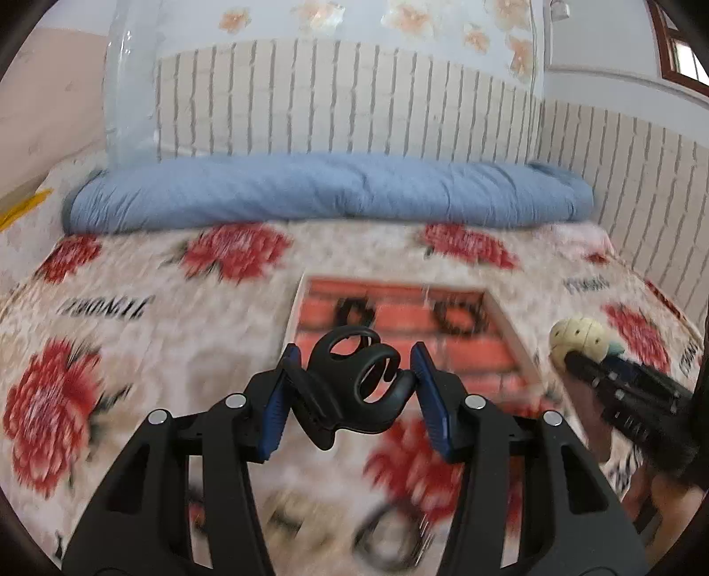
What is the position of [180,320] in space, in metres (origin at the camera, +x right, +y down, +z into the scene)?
(-0.265, 0.058, 0.353)

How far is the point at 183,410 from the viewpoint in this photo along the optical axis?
0.774 feet

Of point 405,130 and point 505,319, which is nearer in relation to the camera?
point 505,319

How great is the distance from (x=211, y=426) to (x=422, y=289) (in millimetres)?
433

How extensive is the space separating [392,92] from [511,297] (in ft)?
3.032

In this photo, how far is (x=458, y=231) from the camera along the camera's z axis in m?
0.757

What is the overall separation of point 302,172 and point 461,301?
51.6 cm

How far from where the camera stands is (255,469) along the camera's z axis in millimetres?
199

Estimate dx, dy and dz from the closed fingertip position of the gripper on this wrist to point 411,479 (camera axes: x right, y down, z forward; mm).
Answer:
(55, 153, 78)

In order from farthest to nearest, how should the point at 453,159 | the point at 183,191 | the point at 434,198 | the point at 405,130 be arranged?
the point at 453,159 > the point at 405,130 > the point at 434,198 > the point at 183,191

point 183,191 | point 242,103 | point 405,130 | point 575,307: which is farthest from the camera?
point 405,130

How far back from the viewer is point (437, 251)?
63.1cm

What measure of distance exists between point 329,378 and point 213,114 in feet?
3.721

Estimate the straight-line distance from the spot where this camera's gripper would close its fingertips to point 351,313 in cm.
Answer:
25.4

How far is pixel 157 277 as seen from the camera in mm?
442

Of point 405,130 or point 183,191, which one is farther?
point 405,130

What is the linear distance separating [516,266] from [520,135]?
98.4 cm

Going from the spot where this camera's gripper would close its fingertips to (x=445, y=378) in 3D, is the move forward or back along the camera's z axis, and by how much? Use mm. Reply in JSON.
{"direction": "back", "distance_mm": 42}

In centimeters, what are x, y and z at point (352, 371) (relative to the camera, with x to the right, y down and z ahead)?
(-0.1, 3.3, 9.6)

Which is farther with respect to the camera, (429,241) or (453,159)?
(453,159)

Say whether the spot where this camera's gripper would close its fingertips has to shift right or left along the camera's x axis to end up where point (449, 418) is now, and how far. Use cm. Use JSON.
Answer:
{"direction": "right", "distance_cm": 2.8}

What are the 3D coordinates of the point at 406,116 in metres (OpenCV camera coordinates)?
(0.218, -0.692, 0.979)

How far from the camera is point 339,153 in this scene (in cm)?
85.7

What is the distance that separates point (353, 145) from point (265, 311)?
2.867ft

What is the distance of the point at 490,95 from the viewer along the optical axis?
37.64 inches

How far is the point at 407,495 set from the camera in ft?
0.639

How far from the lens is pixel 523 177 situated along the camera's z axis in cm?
81.5
